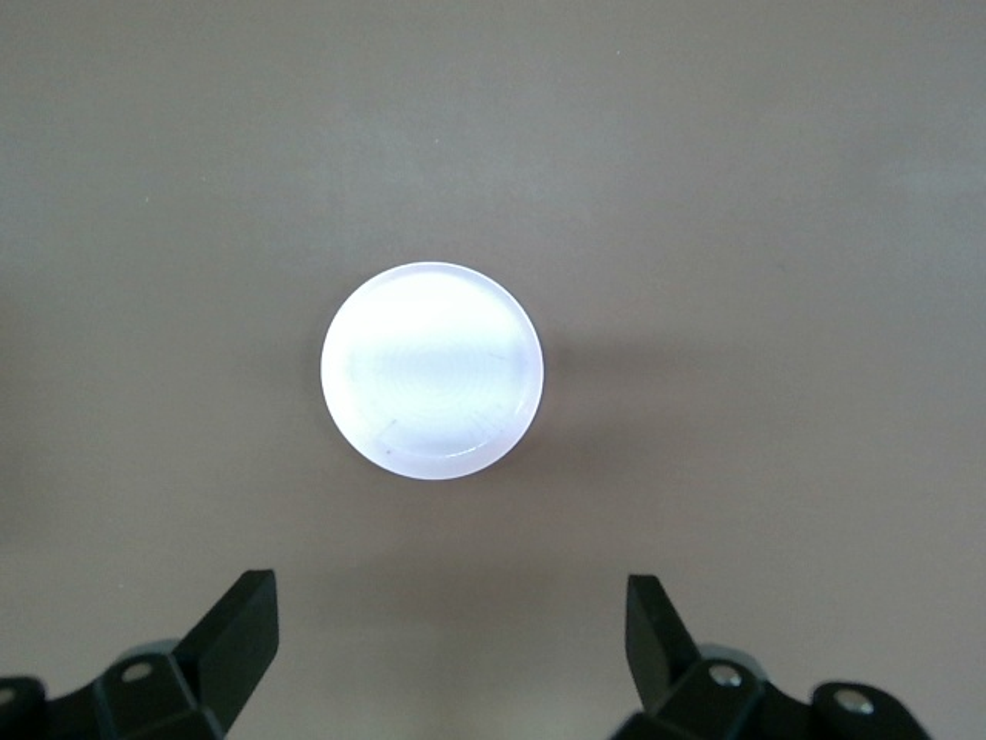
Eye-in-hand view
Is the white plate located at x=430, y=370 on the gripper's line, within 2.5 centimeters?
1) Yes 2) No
2
